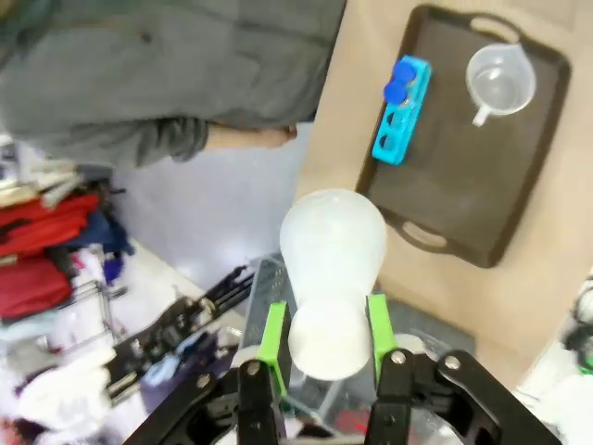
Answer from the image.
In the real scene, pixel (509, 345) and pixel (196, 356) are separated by 1789 mm, point to point.
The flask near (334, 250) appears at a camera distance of 183 mm.
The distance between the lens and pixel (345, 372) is 134 mm.
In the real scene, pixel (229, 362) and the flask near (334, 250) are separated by 1991 mm, point to point.
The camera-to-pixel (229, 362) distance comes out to 1943 mm.
